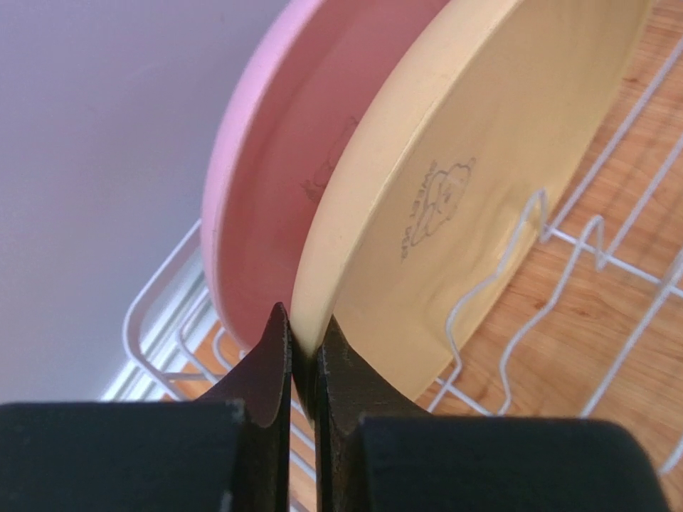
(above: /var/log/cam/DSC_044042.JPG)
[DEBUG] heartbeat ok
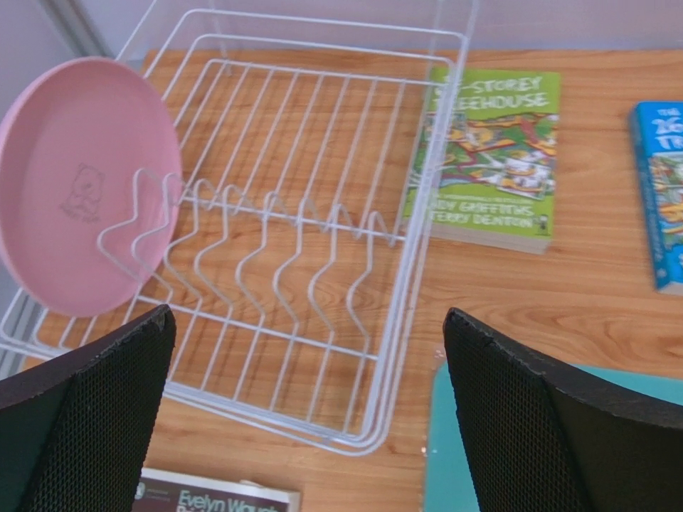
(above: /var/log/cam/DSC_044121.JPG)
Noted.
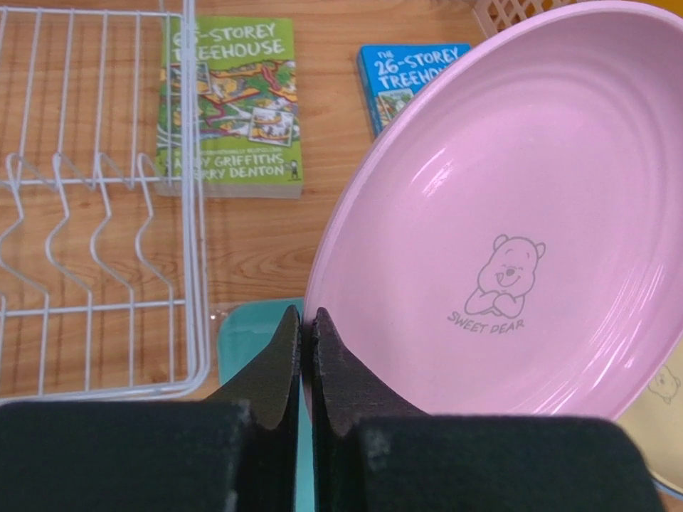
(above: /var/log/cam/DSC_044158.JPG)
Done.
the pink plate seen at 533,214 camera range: 18 centimeters
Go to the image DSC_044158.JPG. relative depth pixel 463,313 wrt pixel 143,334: -17 centimeters
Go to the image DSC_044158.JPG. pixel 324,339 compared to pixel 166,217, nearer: pixel 324,339
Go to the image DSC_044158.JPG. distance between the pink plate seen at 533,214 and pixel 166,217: 32 centimeters
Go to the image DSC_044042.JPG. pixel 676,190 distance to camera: 29 centimeters
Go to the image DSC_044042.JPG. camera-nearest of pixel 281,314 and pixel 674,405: pixel 281,314
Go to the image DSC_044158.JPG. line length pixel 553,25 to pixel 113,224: 36 centimeters
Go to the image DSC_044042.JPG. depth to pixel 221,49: 31 centimeters
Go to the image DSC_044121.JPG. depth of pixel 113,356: 10 centimeters
